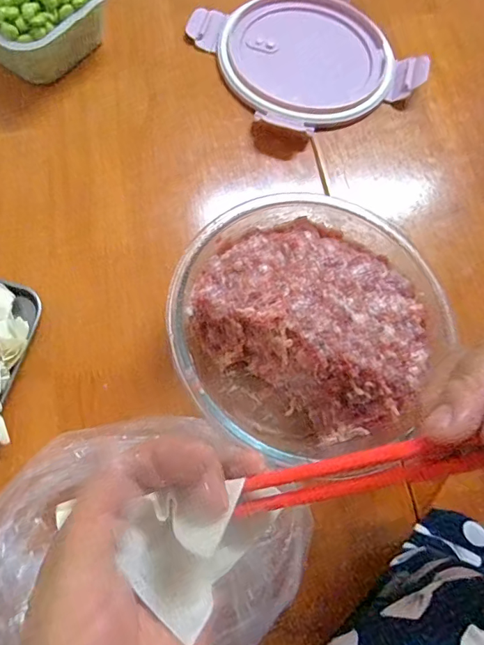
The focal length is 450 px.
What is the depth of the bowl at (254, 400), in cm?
29.3
